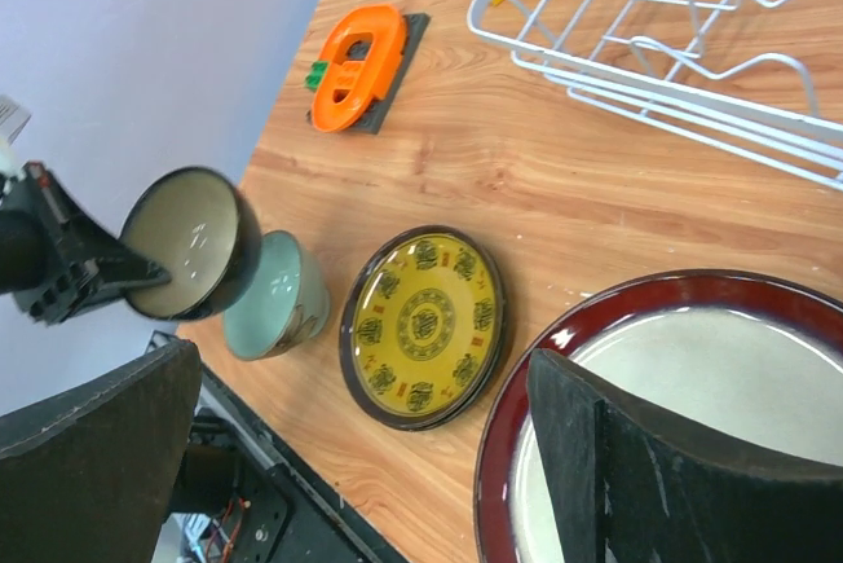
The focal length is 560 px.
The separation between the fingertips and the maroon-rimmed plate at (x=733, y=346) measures 7.3 inches.
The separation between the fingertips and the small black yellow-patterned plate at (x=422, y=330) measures 10.6 inches.
